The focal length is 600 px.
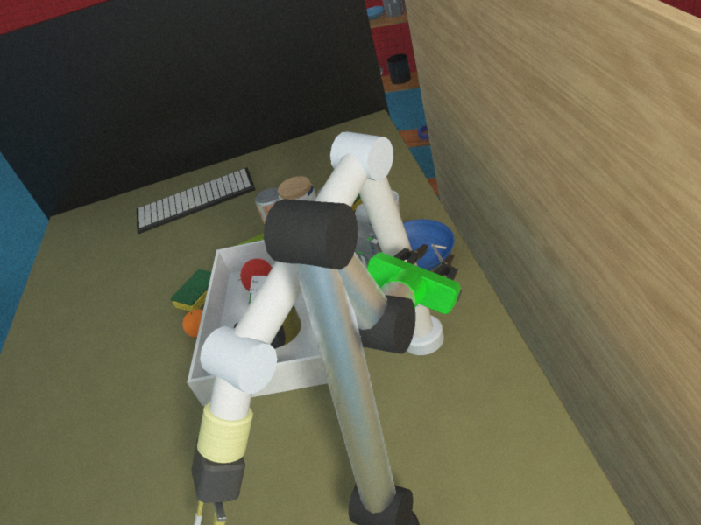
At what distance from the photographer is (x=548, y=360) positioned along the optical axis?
1.477 metres

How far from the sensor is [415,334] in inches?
44.14

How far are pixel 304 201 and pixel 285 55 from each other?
1326mm

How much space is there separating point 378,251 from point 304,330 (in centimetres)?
23.8

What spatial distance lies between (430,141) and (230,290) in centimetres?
97.0

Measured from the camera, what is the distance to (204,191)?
1783 millimetres

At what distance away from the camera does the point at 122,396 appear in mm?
1244

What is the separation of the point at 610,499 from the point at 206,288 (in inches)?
37.02

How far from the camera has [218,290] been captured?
136.8 centimetres

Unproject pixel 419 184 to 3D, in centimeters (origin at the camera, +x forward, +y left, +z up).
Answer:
(157.0, -18.1, 20.6)

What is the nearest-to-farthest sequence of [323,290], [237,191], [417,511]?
[323,290] → [417,511] → [237,191]

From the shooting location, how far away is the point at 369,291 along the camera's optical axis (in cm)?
62.4

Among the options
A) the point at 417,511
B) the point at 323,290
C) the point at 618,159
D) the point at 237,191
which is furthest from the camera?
the point at 237,191

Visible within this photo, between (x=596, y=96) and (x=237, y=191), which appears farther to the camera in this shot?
(x=237, y=191)

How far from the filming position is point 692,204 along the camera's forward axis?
0.682 meters

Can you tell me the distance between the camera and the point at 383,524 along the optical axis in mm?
786

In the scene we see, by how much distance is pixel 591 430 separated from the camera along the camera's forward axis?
131.1cm

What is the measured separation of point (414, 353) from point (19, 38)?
135.8 centimetres

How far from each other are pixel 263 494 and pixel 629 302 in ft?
2.181

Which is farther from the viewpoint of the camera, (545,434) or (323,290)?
(545,434)

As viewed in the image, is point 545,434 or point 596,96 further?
point 545,434

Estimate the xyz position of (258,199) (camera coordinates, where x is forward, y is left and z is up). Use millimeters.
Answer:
(1489, 228, 156)

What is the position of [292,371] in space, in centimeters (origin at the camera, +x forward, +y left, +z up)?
(111.3, 10.8, -20.3)
